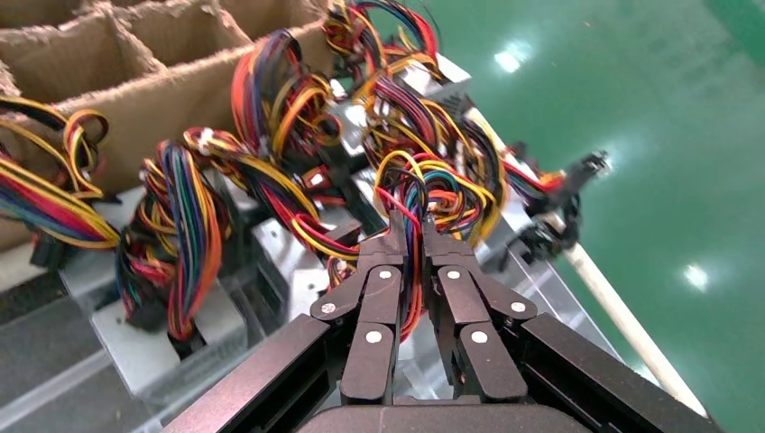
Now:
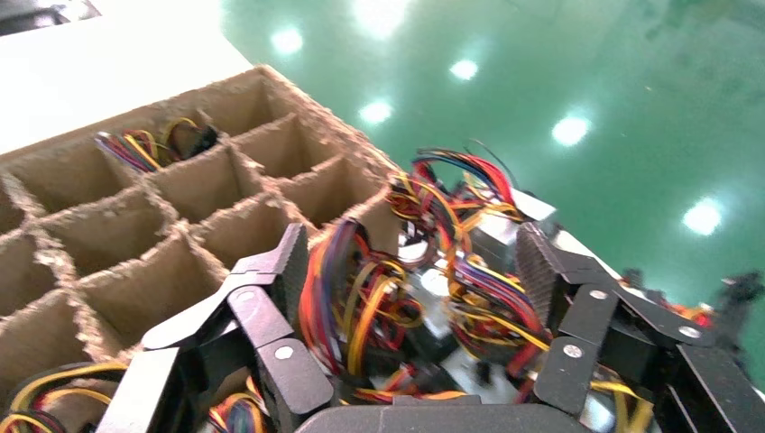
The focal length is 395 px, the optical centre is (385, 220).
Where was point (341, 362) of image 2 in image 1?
[269, 156]
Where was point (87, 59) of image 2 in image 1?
out of view
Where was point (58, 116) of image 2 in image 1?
out of view
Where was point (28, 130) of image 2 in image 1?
out of view
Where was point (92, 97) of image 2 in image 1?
out of view
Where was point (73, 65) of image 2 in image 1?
out of view
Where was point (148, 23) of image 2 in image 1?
out of view
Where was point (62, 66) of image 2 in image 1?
out of view
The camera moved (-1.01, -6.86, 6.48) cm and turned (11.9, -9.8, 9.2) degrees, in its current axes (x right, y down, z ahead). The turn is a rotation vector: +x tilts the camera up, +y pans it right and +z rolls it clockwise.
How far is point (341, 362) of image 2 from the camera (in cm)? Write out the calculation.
Match in image 1: (269, 156)
Lens distortion: small
Corrected for the turn = (269, 156) rotated by (-11.9, 9.8, -9.2) degrees = (338, 252)
Parallax in y = 252 - 362 = -110 px
Pixels from centre = 252 - 220 = 32 px
Depth = (focal length · move down - pixels from centre · move ahead) / parallax = (395 · (-6.86) - 32 · 6.48) / (-110) = (-2709.7 - 207.36) / (-110) = -2917.06 / (-110) = 26.5 cm
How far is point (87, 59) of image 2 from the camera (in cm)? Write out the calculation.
Match in image 1: out of view, so can't triangulate
Estimated depth ≈ 85.2 cm
